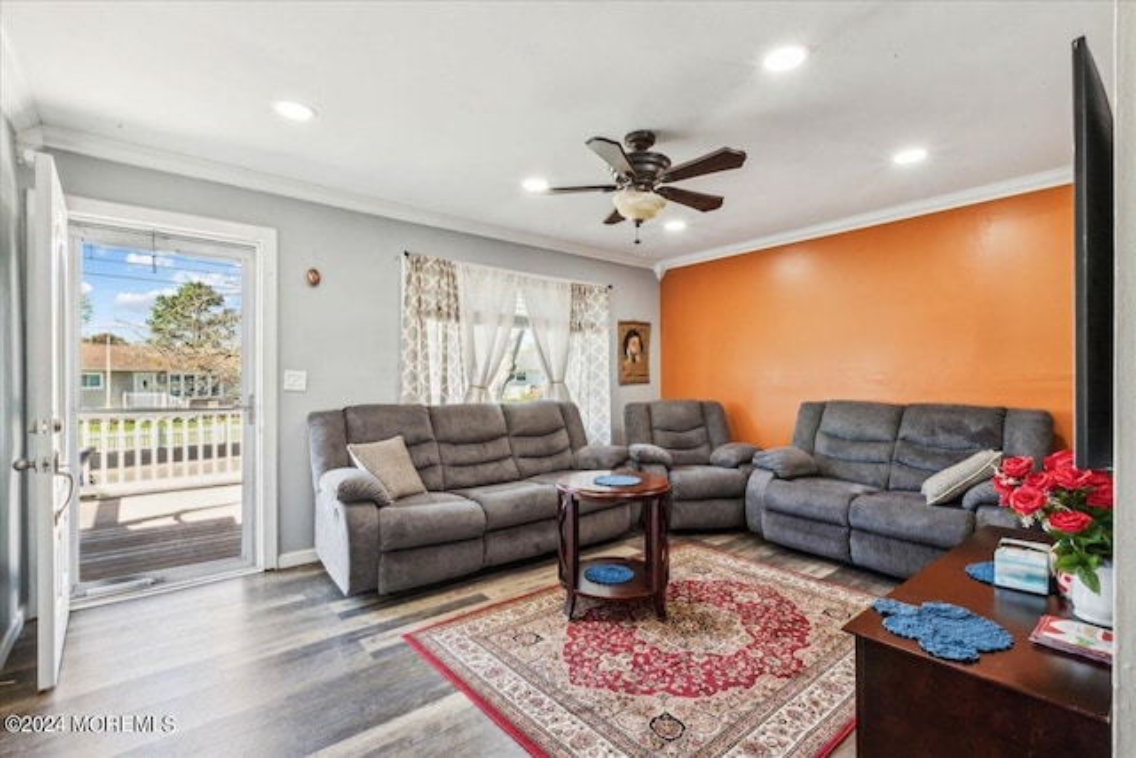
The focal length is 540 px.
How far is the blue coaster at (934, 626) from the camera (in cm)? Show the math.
Endpoints: (880, 598), (997, 652)
True span ~ 31.6 cm
Span in pixels = sqrt((997 - 880)**2 + (652 - 598)**2) = 129 px
Depth = focal length * true span / span in pixels = 540 * 31.6 / 129 = 132.3 cm
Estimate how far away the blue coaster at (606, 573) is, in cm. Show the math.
Endpoints: (583, 574), (635, 574)
True span ~ 27.7 cm
Span in pixels = 635 - 583 = 52 px
Depth = focal length * true span / span in pixels = 540 * 27.7 / 52 = 287.7 cm
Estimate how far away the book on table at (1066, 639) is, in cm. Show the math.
Endpoints: (1031, 631), (1113, 654)
True span ~ 19.8 cm
Span in pixels = sqrt((1113 - 1031)**2 + (654 - 631)**2) = 85 px
Depth = focal length * true span / span in pixels = 540 * 19.8 / 85 = 125.8 cm
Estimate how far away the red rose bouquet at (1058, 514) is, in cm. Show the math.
Endpoints: (1066, 449), (1066, 574)
True span ~ 31.1 cm
Span in pixels = 574 - 449 = 125 px
Depth = focal length * true span / span in pixels = 540 * 31.1 / 125 = 134.4 cm
